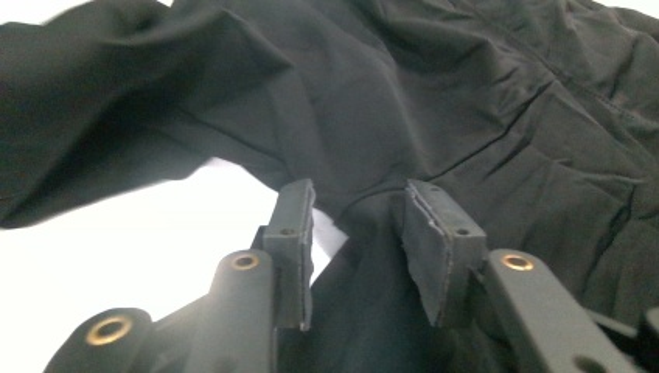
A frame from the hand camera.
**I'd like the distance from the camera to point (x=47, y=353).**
10.2 centimetres

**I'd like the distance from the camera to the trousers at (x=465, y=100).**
17.3 centimetres

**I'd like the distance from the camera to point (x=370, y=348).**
9.1 centimetres

